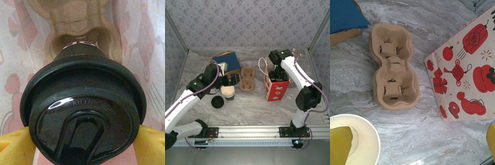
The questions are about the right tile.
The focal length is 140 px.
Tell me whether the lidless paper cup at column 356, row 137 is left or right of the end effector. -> left
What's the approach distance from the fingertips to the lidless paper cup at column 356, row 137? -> Around 11.6 centimeters forward.
